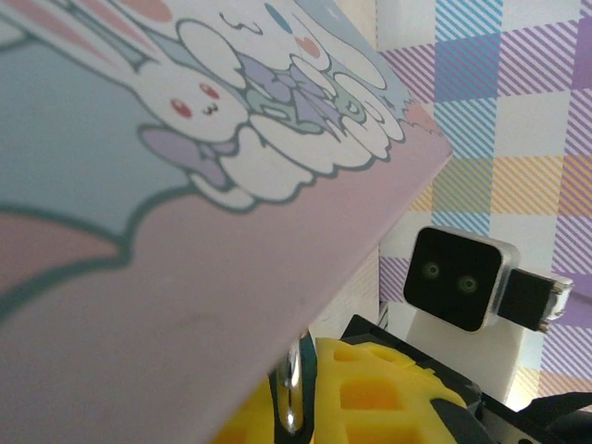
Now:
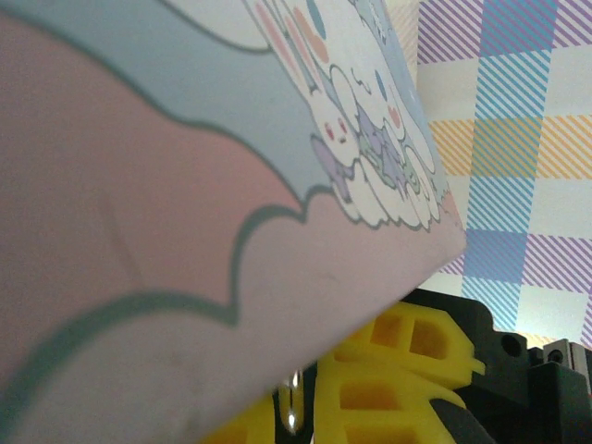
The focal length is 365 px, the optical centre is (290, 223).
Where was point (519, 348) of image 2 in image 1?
moved
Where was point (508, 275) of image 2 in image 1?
hidden
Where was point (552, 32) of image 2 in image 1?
[496, 83]
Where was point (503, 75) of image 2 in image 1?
[456, 119]
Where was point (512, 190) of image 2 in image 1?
[471, 224]
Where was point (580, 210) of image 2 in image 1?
[531, 243]
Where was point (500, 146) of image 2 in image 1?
[457, 184]
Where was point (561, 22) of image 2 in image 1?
[502, 75]
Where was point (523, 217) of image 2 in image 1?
hidden
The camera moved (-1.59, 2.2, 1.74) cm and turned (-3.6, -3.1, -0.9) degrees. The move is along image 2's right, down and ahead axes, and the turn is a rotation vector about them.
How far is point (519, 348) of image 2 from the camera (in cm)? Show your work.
Match in image 1: it moved, so can't triangulate
Depth by eye ≈ 10.7 cm
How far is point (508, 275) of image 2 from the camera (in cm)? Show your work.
Match in image 1: hidden, so can't triangulate
Depth by eye ≈ 59.2 cm
